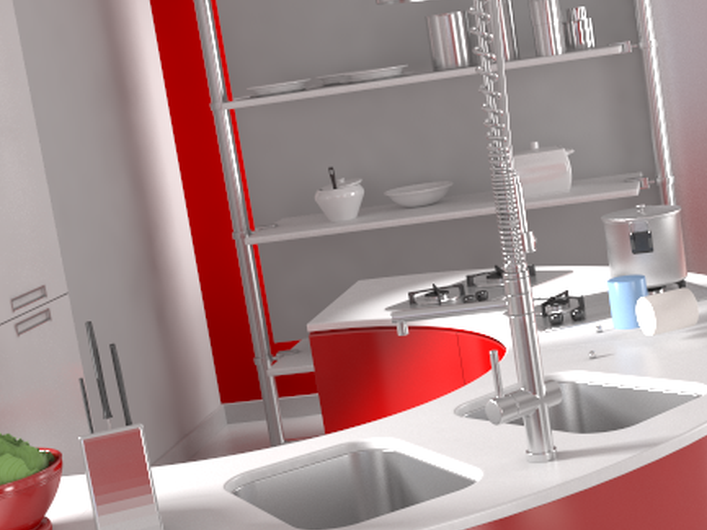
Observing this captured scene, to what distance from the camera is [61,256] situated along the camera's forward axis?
17.0 feet

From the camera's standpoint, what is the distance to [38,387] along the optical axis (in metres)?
4.90

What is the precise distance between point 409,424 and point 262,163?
139 inches

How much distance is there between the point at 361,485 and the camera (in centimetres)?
255

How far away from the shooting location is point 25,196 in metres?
4.97

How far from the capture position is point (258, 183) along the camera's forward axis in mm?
6025

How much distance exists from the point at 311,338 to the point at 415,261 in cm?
223

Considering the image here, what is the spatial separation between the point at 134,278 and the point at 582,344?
10.2 feet

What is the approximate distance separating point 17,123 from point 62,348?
79 centimetres

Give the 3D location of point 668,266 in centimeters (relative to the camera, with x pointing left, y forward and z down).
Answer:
(-72, 327, 0)

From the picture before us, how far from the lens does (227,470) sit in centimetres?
249

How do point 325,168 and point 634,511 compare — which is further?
point 325,168

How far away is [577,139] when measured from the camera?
5699mm

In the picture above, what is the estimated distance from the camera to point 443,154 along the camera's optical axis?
19.1ft

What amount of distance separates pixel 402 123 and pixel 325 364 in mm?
2275

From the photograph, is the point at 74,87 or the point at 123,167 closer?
the point at 74,87

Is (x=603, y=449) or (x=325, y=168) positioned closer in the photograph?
(x=603, y=449)

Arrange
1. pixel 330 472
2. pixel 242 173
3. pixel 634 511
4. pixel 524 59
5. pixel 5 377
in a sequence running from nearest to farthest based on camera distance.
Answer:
pixel 634 511
pixel 330 472
pixel 5 377
pixel 524 59
pixel 242 173

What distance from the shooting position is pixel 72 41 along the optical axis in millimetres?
5488

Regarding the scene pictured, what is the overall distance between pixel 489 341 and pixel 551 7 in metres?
2.14

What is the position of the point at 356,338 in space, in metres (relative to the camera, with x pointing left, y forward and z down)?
(-0.01, 3.70, 0.19)

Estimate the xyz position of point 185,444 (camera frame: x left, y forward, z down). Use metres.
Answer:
(0.69, 6.04, 0.74)

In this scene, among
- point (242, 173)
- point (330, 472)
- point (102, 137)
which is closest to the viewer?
point (330, 472)
